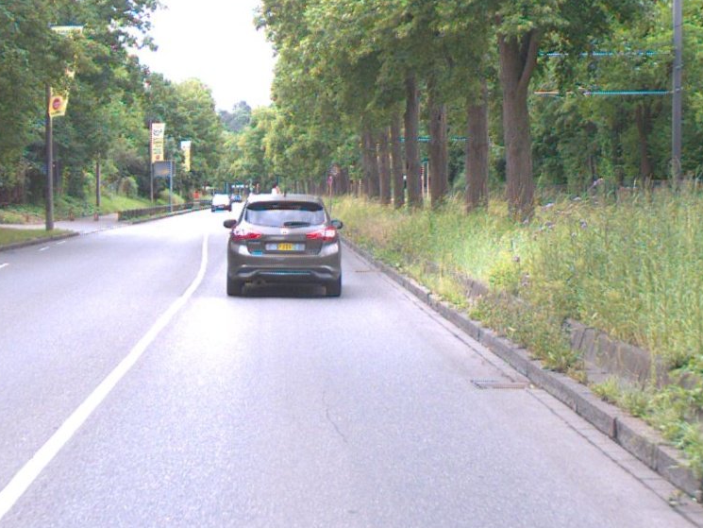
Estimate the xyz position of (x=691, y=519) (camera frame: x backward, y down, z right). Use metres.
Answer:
(-7.31, 1.15, 1.61)

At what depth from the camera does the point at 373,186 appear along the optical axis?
77.8 m

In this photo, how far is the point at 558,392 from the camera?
12190mm

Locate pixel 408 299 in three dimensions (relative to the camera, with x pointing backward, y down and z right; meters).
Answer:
(-23.54, 0.52, 0.87)

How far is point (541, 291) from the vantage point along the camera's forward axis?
15970 mm

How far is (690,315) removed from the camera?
10.6 m

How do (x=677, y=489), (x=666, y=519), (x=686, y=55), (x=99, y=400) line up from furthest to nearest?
1. (x=686, y=55)
2. (x=99, y=400)
3. (x=677, y=489)
4. (x=666, y=519)

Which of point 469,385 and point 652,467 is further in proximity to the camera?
point 469,385

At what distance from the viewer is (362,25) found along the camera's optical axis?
112ft

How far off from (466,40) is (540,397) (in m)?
20.1

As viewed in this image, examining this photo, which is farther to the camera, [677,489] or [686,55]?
[686,55]

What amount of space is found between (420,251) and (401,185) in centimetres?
3276

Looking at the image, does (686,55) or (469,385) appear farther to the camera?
(686,55)

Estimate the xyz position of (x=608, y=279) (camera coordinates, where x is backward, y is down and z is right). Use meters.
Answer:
(-14.05, 0.13, 2.35)

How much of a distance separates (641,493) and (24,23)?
126 feet

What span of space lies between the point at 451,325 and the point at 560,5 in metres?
9.73

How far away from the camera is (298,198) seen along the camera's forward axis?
23.3 meters

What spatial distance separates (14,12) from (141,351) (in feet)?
103

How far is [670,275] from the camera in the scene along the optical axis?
1158 centimetres

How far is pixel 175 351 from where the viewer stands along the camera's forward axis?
15283 mm

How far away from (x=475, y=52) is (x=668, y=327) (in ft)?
76.0

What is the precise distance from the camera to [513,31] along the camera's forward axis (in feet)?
86.9

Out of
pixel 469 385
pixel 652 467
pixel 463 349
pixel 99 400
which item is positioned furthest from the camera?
pixel 463 349
